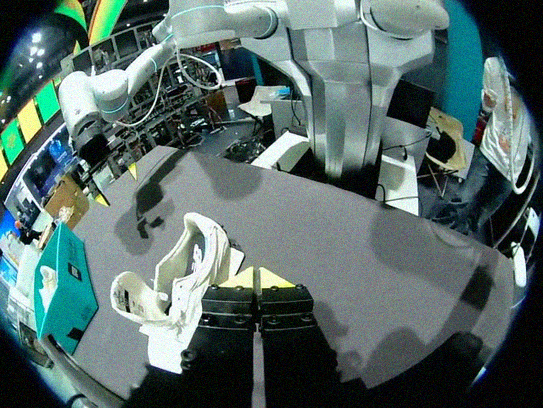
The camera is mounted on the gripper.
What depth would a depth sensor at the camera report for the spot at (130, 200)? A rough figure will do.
54cm
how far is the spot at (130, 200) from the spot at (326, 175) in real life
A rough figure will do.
82cm
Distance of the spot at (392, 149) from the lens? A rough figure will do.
82cm
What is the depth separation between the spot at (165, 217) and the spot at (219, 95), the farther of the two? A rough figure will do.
261cm
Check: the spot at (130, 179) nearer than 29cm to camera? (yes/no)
no
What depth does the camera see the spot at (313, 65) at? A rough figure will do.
36cm
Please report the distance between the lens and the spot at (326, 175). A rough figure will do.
76cm
